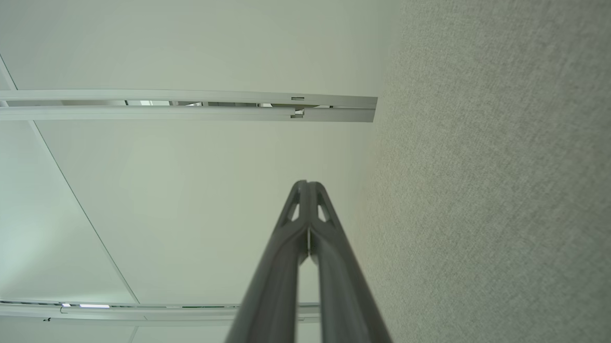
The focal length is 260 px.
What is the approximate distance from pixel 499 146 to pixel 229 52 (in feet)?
1.397

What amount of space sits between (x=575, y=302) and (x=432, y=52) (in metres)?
0.215

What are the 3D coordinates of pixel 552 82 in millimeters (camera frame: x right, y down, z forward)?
(127, -46, 128)

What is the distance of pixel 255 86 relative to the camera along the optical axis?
47.4 centimetres

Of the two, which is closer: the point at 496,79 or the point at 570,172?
the point at 570,172

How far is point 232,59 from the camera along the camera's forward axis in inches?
17.59

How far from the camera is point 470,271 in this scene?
189 mm

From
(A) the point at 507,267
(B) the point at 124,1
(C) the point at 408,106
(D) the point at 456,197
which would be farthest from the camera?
(B) the point at 124,1

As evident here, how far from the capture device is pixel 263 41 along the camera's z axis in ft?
1.418

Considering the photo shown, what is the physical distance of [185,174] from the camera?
556 millimetres

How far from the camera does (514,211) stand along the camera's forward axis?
0.153 m

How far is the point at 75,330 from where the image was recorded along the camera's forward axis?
836mm

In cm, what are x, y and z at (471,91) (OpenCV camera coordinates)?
(12.3, -5.9, 18.8)

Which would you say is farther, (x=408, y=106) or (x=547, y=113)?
(x=408, y=106)

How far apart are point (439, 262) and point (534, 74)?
16.3 centimetres

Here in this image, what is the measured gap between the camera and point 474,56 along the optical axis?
18.4 cm

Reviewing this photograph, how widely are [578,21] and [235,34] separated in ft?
1.410

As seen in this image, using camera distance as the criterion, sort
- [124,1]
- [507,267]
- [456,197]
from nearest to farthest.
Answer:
[507,267], [456,197], [124,1]

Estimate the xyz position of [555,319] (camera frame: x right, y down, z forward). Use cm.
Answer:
(12.9, 7.7, 12.9)

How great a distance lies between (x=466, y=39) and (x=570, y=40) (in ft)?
0.275

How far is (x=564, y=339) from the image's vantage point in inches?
4.89

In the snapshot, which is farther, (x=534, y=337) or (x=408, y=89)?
(x=408, y=89)

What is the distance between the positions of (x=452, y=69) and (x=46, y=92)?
2.214 ft
